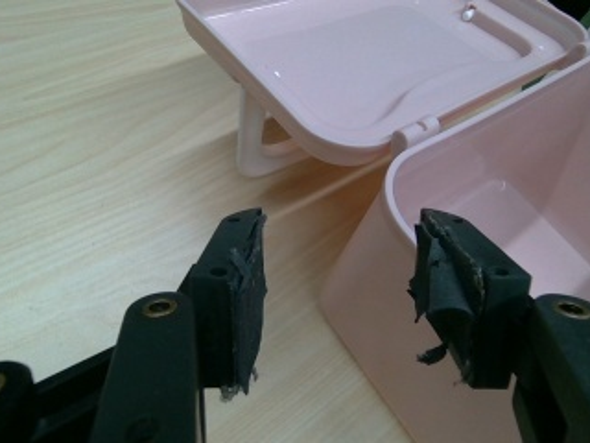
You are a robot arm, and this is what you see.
For the spot at pixel x=28, y=347 and the spot at pixel x=476, y=176, which is farther from the camera?
spot at pixel x=476, y=176
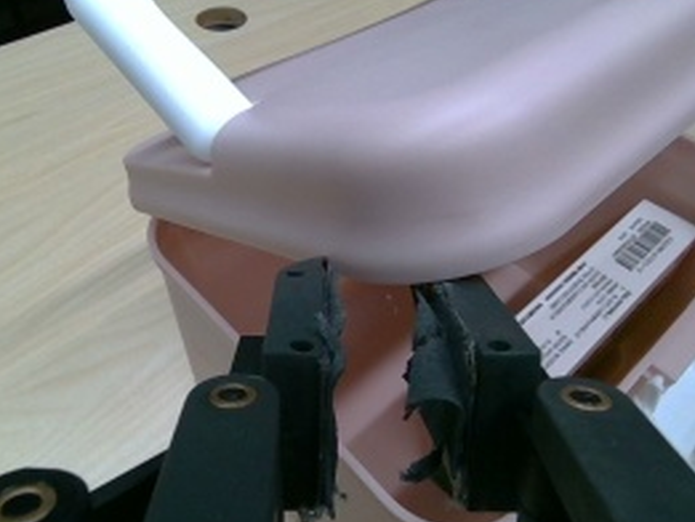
For the spot at pixel x=395, y=360 and the spot at pixel x=507, y=115, which is farther from the camera?
spot at pixel x=395, y=360
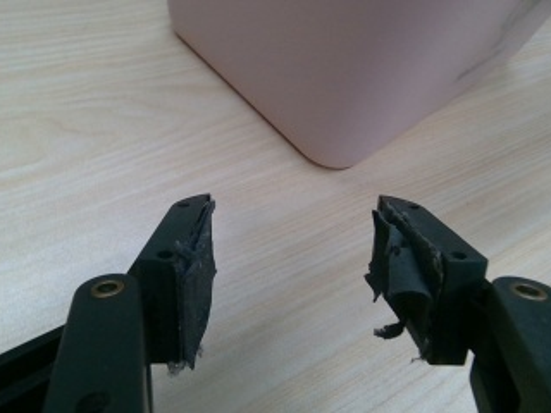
For the spot at pixel x=369, y=355 and the spot at pixel x=162, y=55, which is farther from the camera?
spot at pixel x=162, y=55
